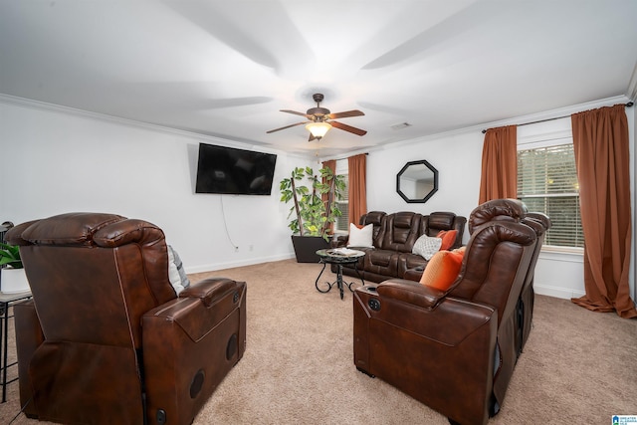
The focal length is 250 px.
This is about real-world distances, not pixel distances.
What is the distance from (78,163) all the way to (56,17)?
7.69ft

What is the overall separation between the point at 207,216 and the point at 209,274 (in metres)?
1.03

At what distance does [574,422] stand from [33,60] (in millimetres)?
4568

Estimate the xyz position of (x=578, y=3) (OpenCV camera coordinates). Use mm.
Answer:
(1626, -1306, 1582)

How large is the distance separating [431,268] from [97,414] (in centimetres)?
185

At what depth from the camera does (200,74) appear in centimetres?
240

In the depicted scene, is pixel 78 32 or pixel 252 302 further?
pixel 252 302

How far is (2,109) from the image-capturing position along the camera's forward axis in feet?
9.66

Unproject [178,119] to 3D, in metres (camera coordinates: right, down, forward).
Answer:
(-2.04, -1.35, 3.70)

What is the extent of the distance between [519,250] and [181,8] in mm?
2359

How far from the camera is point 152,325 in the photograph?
111 centimetres

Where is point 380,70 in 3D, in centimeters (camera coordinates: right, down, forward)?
(57, -131, 234)

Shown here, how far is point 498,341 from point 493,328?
0.52 feet

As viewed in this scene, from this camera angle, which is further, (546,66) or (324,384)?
(546,66)

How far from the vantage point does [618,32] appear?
1836 millimetres

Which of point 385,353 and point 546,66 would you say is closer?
point 385,353

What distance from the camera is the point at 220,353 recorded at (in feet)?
5.12

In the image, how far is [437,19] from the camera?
1.70m

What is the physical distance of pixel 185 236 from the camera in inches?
170

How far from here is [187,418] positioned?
124 centimetres

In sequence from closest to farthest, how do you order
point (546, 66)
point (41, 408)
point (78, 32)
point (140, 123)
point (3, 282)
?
point (41, 408) → point (78, 32) → point (546, 66) → point (3, 282) → point (140, 123)

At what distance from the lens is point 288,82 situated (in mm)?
2533

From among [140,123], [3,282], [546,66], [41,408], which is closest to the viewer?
[41,408]
